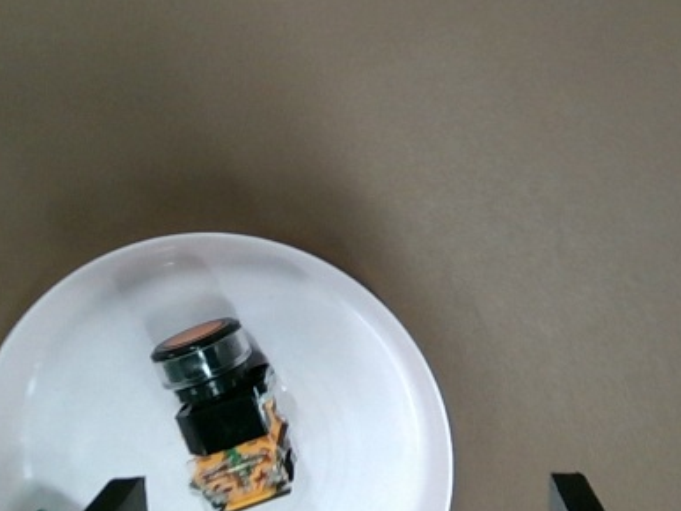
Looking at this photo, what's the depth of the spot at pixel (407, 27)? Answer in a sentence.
Along the camera's viewing axis, the spot at pixel (407, 27) is 0.262 m out.

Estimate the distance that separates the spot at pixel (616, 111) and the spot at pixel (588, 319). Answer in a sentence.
Between the spot at pixel (616, 111) and the spot at pixel (588, 319), the distance is 0.084 m.

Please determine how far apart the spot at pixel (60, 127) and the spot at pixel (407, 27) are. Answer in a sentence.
A string stretched from the spot at pixel (60, 127) to the spot at pixel (407, 27) would measure 0.141 m.

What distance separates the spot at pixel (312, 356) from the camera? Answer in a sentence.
The spot at pixel (312, 356) is at a depth of 0.270 m.

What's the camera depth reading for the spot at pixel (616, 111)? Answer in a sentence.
The estimated depth of the spot at pixel (616, 111) from the camera is 0.261 m.

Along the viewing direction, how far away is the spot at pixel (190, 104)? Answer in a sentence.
The spot at pixel (190, 104) is at a depth of 0.270 m.

